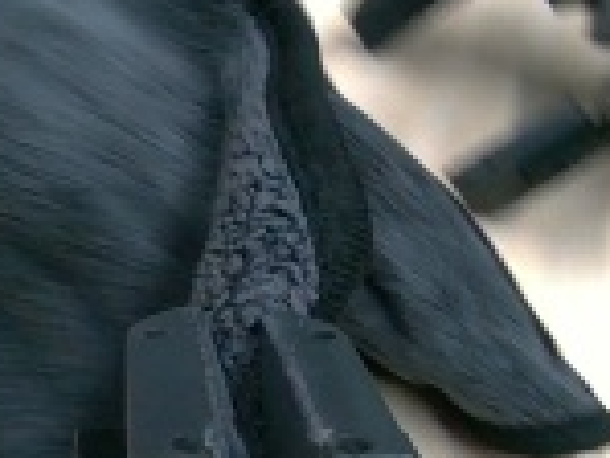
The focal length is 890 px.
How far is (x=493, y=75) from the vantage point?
14.10 inches

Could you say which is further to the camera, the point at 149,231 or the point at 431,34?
the point at 431,34

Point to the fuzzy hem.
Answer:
(247, 259)

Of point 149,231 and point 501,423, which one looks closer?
point 149,231

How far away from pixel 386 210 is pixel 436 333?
3.4 cm

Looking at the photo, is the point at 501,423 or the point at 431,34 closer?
the point at 501,423

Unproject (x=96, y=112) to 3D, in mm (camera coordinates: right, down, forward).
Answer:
(-40, -22, 167)

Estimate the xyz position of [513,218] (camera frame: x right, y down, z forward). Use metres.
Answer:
(0.064, -0.002, 0.296)

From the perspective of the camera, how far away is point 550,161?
0.28 metres

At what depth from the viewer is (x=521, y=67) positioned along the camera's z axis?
1.201 feet

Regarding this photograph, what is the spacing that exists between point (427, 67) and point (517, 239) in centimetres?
9.0

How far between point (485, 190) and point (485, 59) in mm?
103

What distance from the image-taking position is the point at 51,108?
165 millimetres

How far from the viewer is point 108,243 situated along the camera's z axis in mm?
157

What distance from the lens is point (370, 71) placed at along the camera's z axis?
342 mm

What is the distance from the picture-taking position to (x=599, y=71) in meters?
0.38

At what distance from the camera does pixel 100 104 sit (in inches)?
6.61

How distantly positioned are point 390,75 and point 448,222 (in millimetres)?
118
